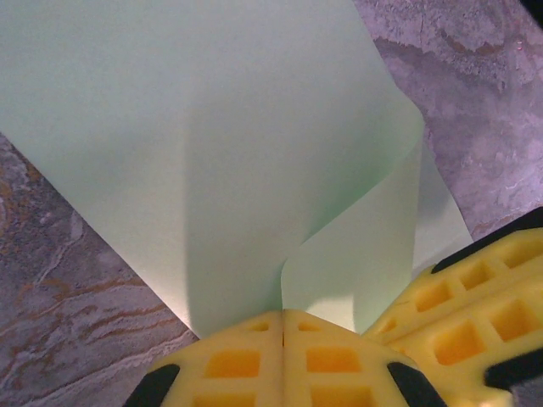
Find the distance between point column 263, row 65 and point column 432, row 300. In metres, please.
about 0.079 m
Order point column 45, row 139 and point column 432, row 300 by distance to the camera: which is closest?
point column 45, row 139
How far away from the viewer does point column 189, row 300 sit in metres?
about 0.083 m
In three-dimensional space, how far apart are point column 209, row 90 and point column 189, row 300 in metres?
about 0.053 m
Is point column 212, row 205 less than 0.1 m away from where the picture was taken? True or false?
true
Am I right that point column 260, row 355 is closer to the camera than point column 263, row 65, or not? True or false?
true
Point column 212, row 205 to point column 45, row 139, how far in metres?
about 0.038 m
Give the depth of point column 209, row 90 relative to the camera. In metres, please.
about 0.084 m
